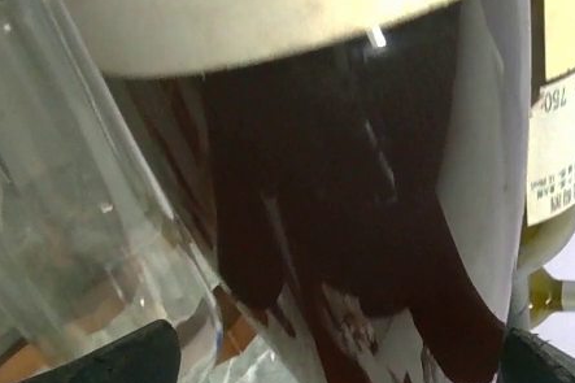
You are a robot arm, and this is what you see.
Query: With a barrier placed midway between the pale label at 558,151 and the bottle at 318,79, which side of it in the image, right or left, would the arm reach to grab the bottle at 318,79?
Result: left
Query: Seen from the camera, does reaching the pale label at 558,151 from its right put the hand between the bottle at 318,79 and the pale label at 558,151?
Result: no
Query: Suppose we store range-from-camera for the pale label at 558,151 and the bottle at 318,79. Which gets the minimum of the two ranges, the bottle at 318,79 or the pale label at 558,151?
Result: the bottle
